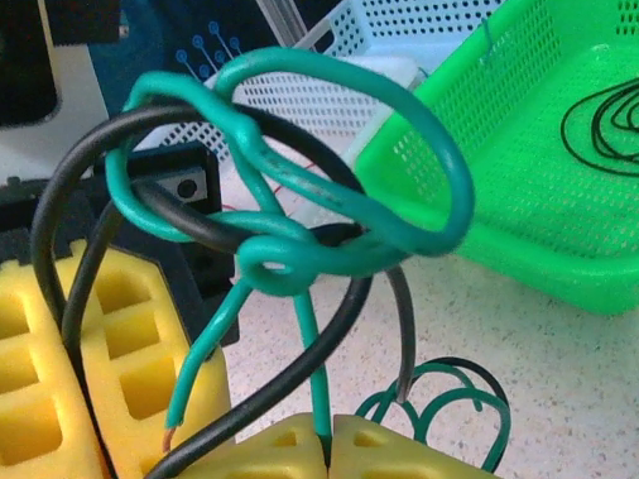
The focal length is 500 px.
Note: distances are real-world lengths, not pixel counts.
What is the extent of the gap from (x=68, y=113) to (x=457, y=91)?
41.0 cm

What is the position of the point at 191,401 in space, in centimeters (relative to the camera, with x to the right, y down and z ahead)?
(-2.4, 3.0, 9.0)

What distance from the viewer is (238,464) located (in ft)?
0.234

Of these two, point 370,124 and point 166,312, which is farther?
point 370,124

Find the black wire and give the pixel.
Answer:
(47,219)

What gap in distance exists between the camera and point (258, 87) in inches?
26.35

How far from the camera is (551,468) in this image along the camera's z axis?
0.294m

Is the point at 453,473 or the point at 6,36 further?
the point at 6,36

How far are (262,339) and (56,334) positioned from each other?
38.7cm

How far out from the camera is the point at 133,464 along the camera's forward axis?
0.267ft

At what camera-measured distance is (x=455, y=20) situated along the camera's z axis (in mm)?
658

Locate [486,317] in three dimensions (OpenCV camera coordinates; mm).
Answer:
(131, 61, 382)

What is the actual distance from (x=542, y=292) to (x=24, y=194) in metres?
0.358

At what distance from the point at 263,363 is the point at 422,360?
15.0 cm

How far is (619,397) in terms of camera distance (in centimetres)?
30.4

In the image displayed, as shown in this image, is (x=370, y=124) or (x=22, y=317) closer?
(x=22, y=317)

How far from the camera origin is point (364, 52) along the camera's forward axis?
0.780 metres

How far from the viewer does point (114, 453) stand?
0.082 meters
